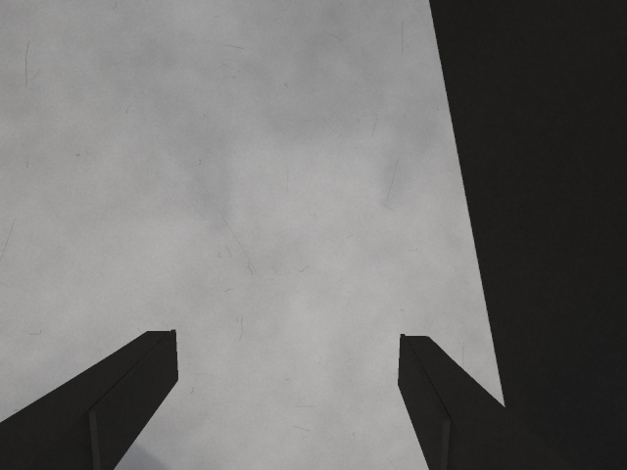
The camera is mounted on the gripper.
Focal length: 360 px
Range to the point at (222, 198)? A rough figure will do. 7 inches
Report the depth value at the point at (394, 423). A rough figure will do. 8 inches
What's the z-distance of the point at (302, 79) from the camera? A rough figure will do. 7 inches
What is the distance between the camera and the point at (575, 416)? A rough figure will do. 45 inches
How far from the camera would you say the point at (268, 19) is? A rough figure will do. 7 inches
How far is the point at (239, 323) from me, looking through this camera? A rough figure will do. 7 inches
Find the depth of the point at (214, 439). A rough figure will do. 7 inches
